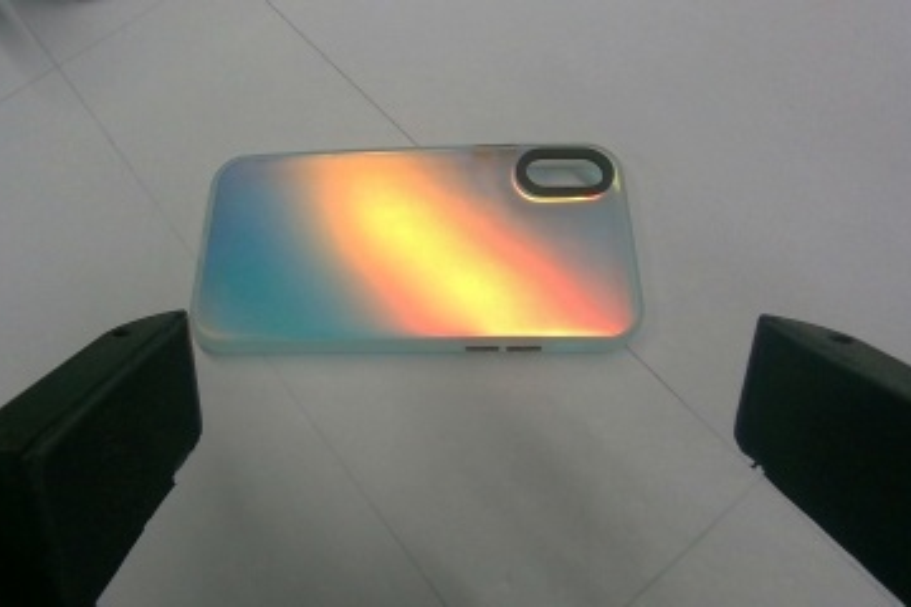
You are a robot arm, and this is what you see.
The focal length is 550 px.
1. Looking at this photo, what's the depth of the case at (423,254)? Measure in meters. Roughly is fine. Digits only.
0.18
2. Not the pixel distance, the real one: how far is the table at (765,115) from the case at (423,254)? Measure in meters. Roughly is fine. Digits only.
0.14
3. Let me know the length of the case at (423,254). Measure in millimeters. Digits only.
146
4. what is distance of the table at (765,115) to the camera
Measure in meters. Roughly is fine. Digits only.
0.20
